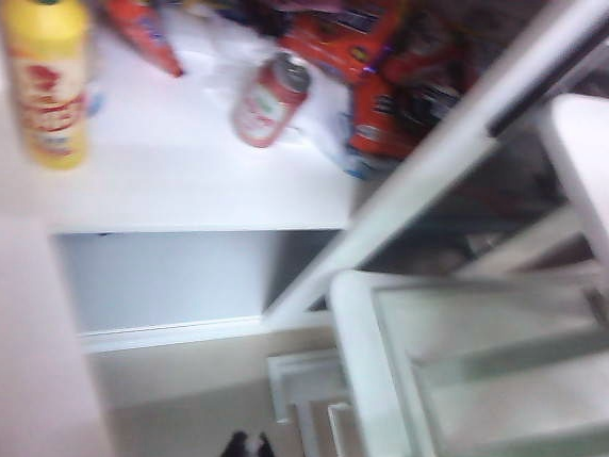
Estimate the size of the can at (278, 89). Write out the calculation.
Actual size ≈ 12.7 cm
Edge pixels: (244, 141), (300, 58)
Size in pixels = sqrt((300 - 244)^2 + (141 - 58)^2) = 100 px
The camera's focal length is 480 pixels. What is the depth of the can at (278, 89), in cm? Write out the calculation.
Depth = focal length * actual size / size in pixels = 480 * 12.7 / 100 = 61.0 cm
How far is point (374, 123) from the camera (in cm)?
65.4
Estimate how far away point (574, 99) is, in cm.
41.4
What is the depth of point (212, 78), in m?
0.654
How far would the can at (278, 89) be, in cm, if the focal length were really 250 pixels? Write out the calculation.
Depth = focal length * actual size / size in pixels = 250 * 12.7 / 100 = 31.8 cm
